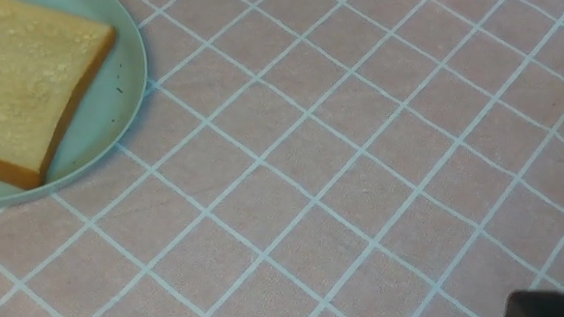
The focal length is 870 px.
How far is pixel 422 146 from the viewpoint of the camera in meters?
0.528

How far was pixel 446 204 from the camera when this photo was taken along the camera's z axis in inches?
19.91

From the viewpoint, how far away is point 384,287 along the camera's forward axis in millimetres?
466

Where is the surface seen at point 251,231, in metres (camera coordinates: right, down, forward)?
(-0.017, 0.039, 0.472)

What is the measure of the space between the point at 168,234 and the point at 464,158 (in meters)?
0.186

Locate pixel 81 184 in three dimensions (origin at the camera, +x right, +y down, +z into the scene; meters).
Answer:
(-0.109, 0.014, 0.469)

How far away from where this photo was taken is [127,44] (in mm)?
517

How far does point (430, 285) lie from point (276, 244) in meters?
0.084

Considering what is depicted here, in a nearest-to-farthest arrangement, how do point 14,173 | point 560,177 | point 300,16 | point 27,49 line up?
point 14,173 → point 27,49 → point 560,177 → point 300,16

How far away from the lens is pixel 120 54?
519 millimetres

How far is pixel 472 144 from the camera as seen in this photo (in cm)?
53.6

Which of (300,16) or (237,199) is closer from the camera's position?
(237,199)

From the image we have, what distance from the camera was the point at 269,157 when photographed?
1.648 ft

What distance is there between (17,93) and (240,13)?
163 millimetres

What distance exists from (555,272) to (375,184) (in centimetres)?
10.8

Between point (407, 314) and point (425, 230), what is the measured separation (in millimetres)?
54

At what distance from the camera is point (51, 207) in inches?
18.02

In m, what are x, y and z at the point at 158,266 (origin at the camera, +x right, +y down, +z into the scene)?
(-0.064, 0.056, 0.449)

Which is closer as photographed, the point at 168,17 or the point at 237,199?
the point at 237,199

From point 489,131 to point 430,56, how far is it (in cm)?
6.6

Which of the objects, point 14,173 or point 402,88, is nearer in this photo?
point 14,173

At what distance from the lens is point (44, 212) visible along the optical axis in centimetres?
45.4

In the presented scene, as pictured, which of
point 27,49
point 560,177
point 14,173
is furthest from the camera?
point 560,177
